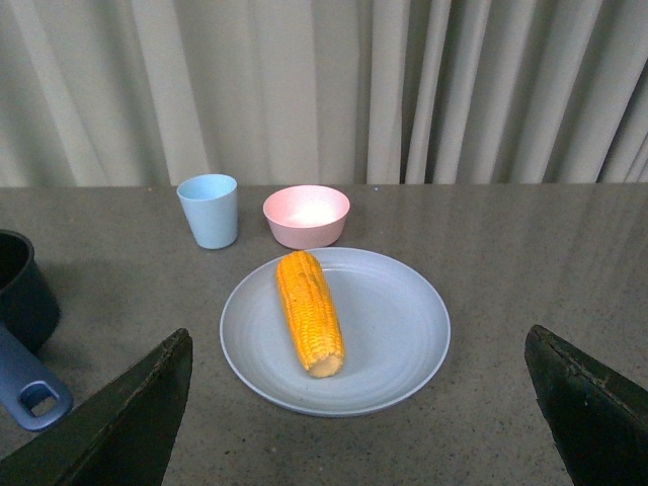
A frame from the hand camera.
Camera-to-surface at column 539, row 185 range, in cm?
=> 70.3 cm
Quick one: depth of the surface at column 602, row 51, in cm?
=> 59.7 cm
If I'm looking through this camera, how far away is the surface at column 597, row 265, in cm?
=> 50.8 cm
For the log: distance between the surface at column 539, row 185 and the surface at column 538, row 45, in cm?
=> 22.8 cm
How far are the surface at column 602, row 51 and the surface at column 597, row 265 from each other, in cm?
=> 33.7 cm
